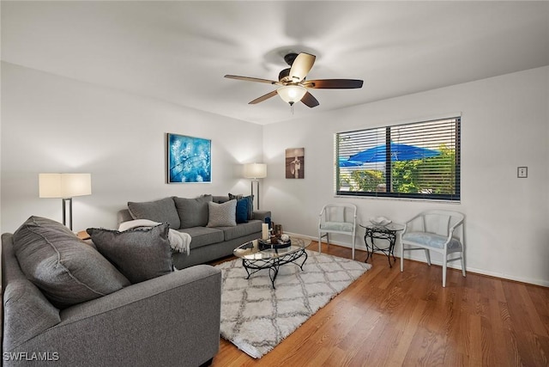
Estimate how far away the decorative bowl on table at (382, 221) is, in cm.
353.1
